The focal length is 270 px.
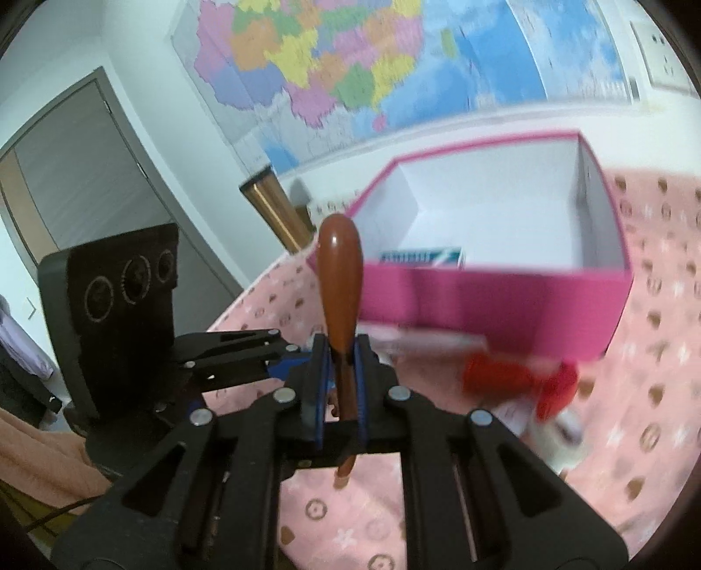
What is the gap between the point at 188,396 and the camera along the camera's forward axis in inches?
4.33

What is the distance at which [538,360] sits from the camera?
17.3 cm

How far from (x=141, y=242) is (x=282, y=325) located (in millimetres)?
316

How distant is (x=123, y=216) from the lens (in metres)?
1.024

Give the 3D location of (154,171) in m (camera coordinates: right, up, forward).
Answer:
(-0.993, 0.550, 1.110)

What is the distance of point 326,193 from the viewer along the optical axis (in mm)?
611

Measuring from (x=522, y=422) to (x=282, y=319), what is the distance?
0.360 m

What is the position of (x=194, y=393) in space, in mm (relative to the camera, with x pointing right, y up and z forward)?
(-77, -63, 117)

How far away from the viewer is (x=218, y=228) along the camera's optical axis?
125.3 centimetres

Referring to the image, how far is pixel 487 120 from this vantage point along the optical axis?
28.7 cm

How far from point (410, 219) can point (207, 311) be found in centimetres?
135.5

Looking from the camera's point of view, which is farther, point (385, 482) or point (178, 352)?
point (385, 482)

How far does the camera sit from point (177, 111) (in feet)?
2.382

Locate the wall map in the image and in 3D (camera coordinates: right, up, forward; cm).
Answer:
(329, 66), at (-1.8, 35.5, 35.9)

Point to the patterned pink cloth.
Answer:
[649,395]

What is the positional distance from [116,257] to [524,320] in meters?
0.238

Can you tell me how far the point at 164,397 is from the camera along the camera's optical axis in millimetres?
97

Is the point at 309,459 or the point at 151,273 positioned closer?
the point at 309,459

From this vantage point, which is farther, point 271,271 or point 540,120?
point 271,271

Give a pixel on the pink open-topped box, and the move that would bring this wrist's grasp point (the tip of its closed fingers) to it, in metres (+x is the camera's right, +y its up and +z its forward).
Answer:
[504, 303], offset (0.111, 0.017, 0.029)

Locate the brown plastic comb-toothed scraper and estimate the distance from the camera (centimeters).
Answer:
[340, 281], 9.2 centimeters
